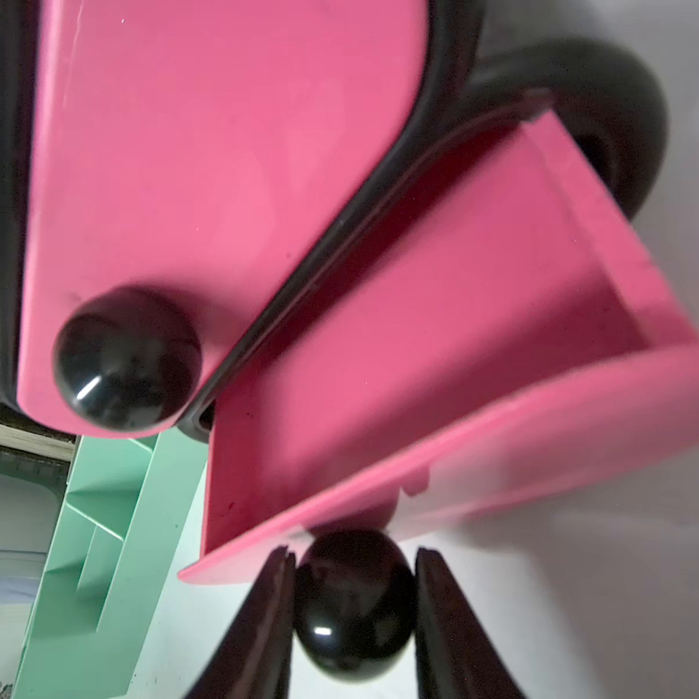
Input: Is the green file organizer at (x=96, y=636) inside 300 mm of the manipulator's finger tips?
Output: no
